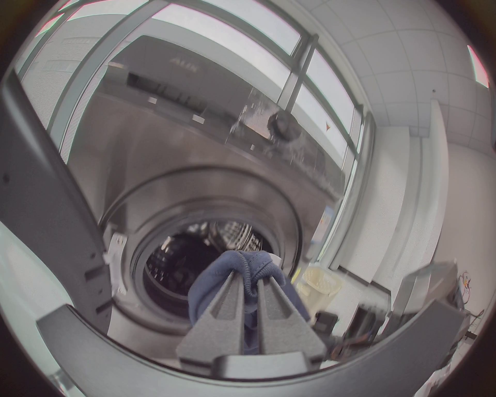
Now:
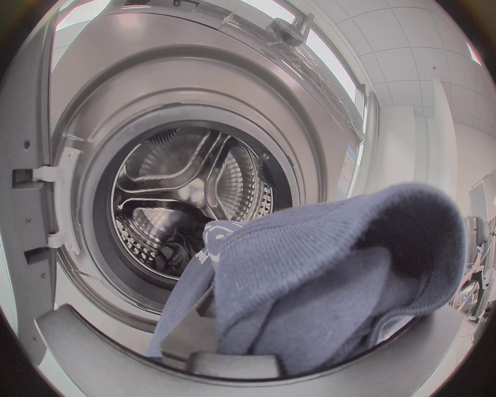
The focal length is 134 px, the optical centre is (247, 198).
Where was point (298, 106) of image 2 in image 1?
[285, 194]
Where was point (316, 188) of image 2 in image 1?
[293, 244]
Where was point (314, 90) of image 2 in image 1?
[301, 176]
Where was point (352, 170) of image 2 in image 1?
[328, 222]
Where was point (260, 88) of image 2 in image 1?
[256, 189]
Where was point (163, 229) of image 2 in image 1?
[171, 252]
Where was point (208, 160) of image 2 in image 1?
hidden
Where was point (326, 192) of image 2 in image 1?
[301, 244]
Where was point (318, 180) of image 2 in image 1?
[295, 238]
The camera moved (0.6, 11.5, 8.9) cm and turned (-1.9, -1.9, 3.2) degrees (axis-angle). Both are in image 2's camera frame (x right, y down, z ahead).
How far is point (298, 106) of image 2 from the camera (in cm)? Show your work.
Match in image 1: (285, 194)
Lens distortion: too large to triangulate
Depth by eye ≈ 16.5 cm
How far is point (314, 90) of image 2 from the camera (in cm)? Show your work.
Match in image 1: (301, 176)
Lens distortion: too large to triangulate
Depth by eye ≈ 16.4 cm
